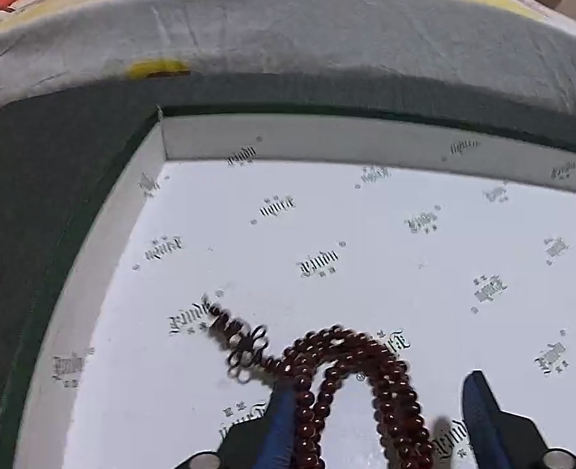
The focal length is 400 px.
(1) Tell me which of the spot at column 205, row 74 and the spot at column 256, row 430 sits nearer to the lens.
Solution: spot at column 256, row 430
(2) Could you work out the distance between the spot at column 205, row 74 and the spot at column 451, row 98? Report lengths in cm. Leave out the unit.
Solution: 25.0
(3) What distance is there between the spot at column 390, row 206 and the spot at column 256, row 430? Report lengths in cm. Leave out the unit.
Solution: 14.0
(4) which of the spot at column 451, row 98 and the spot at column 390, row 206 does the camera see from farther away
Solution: spot at column 451, row 98
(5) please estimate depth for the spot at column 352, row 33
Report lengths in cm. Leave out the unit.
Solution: 38.0
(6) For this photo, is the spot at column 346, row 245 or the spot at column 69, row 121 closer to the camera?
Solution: spot at column 346, row 245
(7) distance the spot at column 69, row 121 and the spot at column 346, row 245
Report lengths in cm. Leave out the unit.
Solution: 28.9
